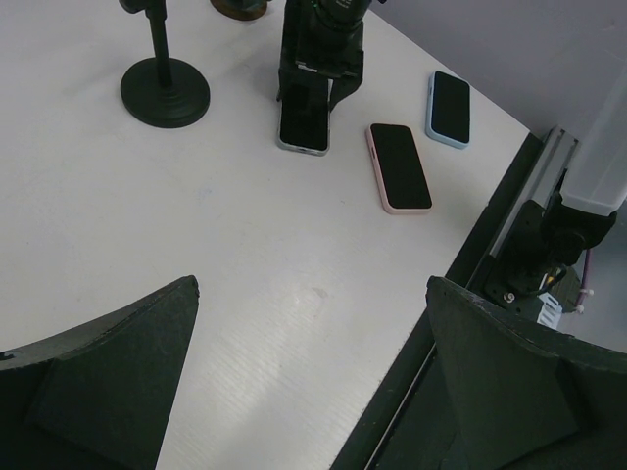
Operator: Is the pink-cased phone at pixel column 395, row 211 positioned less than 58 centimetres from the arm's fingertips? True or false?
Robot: True.
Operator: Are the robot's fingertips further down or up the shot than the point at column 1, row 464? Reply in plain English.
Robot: The robot's fingertips are further up in the shot.
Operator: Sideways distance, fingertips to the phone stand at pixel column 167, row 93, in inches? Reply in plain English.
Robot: For the fingers to line up with the phone stand at pixel column 167, row 93, the hand should shift 7.5 inches to the left.
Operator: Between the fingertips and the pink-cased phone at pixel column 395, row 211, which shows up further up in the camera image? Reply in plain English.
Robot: The pink-cased phone at pixel column 395, row 211 is further up in the camera image.
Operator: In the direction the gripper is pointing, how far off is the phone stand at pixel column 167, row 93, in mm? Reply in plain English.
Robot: Ignoring sideways offset, the phone stand at pixel column 167, row 93 is ahead of the fingertips along the gripper's axis by 379 millimetres.
